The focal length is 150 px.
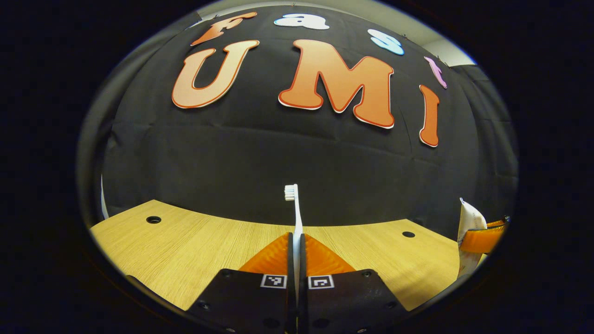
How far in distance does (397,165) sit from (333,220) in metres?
0.335

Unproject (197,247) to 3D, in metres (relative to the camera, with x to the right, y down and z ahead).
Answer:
(-0.251, 0.224, 0.264)

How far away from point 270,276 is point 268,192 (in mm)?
379

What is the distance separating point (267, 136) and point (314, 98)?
0.181 m

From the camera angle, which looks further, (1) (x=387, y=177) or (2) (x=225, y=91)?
(1) (x=387, y=177)

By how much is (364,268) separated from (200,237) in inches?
17.37

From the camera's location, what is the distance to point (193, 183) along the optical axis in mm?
404

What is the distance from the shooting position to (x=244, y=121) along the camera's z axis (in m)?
0.374

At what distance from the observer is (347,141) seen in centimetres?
41.8

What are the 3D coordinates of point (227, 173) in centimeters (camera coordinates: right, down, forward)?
(-20.4, 1.3, 40.7)

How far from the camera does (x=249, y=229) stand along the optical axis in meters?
0.415

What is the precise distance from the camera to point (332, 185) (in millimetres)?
447

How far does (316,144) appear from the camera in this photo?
0.410 meters

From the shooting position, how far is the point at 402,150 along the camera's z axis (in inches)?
18.17

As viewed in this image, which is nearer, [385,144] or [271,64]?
[271,64]

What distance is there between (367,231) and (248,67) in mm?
744

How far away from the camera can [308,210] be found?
18.21 inches

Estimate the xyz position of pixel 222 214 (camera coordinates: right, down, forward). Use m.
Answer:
(-0.254, 0.173, 0.441)

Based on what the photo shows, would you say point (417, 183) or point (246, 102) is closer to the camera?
point (246, 102)

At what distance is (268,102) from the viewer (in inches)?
14.43

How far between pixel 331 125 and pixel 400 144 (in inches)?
11.85
